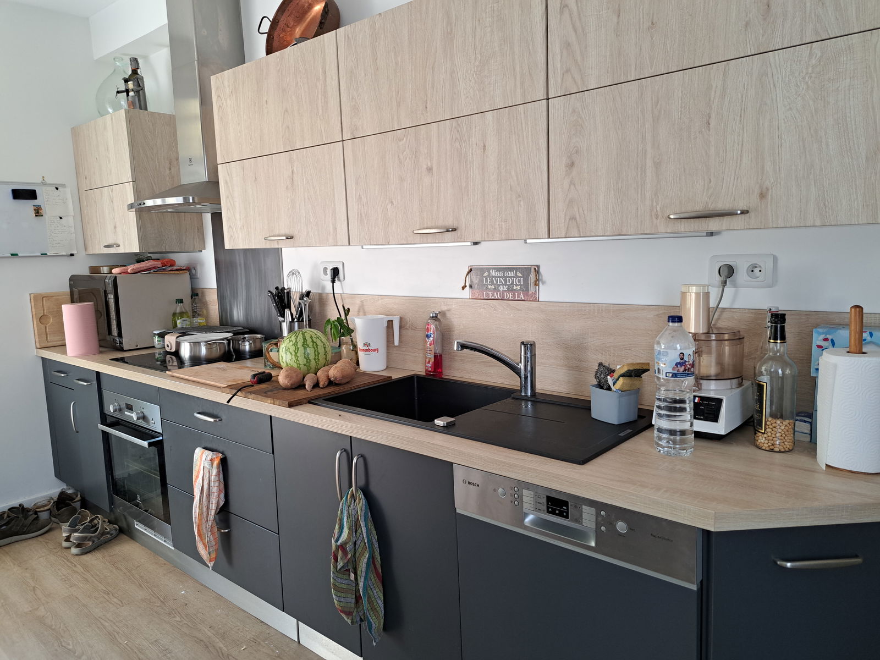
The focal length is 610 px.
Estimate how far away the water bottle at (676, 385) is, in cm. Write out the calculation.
Endpoints: (675, 315), (673, 456)
Physical span ≈ 33.7 cm
Span in pixels = √((675 - 673)² + (456 - 315)²) = 141 px
Distance from the camera = focal length · physical span / span in pixels = 610 · 33.7 / 141 = 145.8 cm
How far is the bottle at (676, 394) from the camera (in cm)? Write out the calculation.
Endpoints: (674, 315), (672, 456)
Physical span ≈ 33.6 cm
Span in pixels = √((674 - 672)² + (456 - 315)²) = 141 px
Distance from the camera = focal length · physical span / span in pixels = 610 · 33.6 / 141 = 145.4 cm
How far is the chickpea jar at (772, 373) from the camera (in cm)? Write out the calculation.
Endpoints: (779, 312), (774, 452)
Physical span ≈ 33.6 cm
Span in pixels = √((779 - 774)² + (452 - 312)²) = 140 px
Distance from the camera = focal length · physical span / span in pixels = 610 · 33.6 / 140 = 146.4 cm
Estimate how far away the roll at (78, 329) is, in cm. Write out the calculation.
Endpoints: (77, 302), (83, 356)
Physical span ≈ 28.3 cm
Span in pixels = √((83 - 77)² + (356 - 302)²) = 54 px
Distance from the camera = focal length · physical span / span in pixels = 610 · 28.3 / 54 = 319.7 cm
